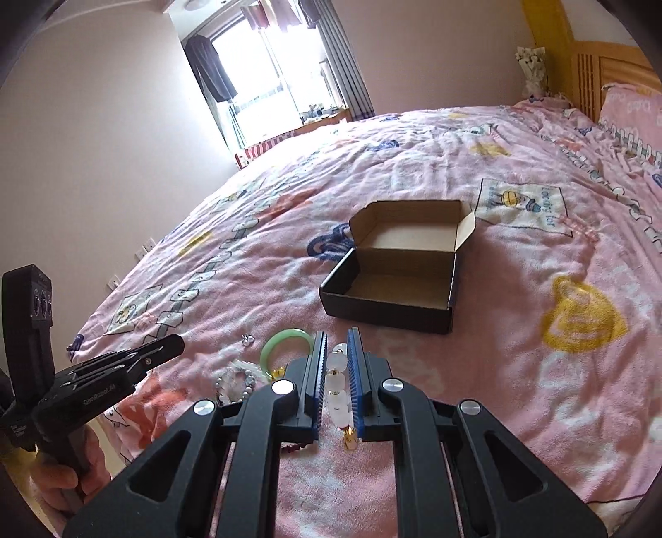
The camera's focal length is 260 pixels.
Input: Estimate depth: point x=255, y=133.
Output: 279.6 cm
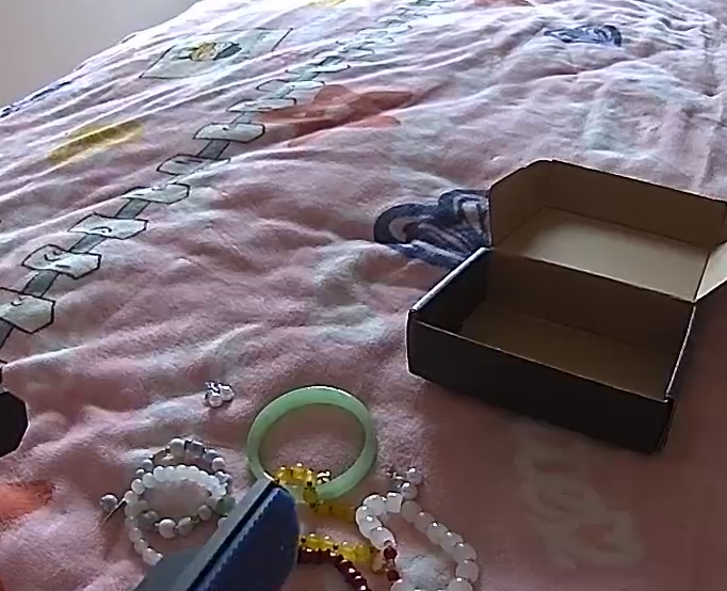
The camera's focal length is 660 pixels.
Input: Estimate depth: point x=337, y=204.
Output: 54.7 cm
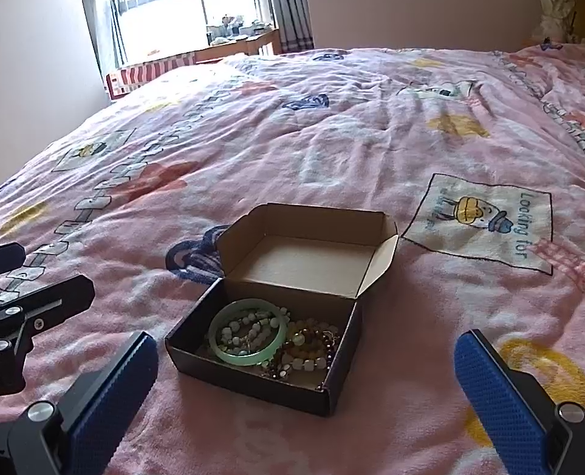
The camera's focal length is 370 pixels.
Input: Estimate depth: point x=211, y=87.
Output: 110.5 cm
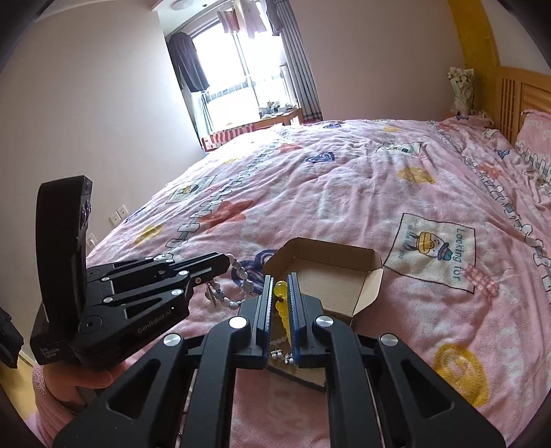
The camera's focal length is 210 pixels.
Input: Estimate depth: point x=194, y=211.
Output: 66.0 cm
